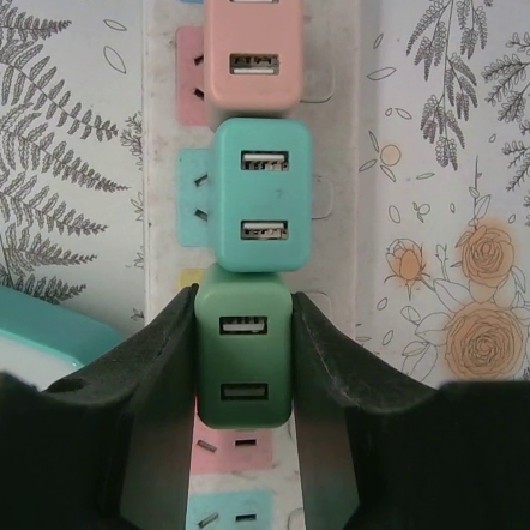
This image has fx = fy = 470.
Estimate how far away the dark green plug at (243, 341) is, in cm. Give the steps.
True span ≈ 4.0 cm
Endpoints: (243, 273), (243, 428)
Span in the image = 428 - 273 = 155 px
Depth = focal length * true span / span in the image = 470 * 4.0 / 155 = 12.1 cm
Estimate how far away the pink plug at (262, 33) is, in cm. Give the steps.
True span ≈ 2.5 cm
Endpoints: (204, 33), (302, 33)
Span in the image = 302 - 204 = 98 px
Depth = focal length * true span / span in the image = 470 * 2.5 / 98 = 12.0 cm
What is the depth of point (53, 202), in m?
0.188
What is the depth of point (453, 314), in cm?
21.4
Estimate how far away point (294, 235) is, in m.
0.123
